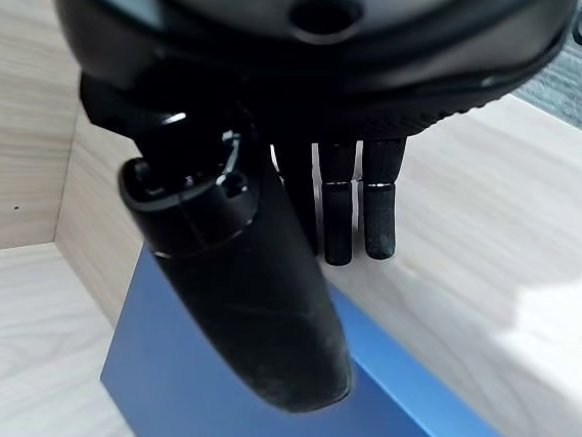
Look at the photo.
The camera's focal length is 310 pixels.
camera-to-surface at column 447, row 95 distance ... 6 centimeters.
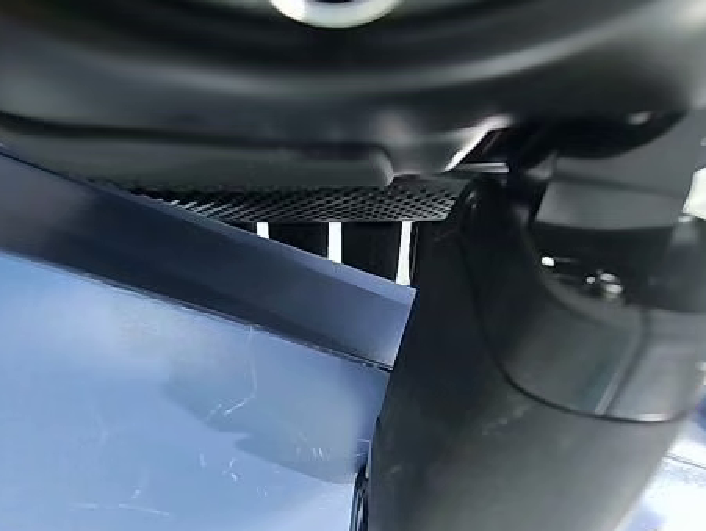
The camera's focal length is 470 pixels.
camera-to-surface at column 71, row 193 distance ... 9 centimeters.
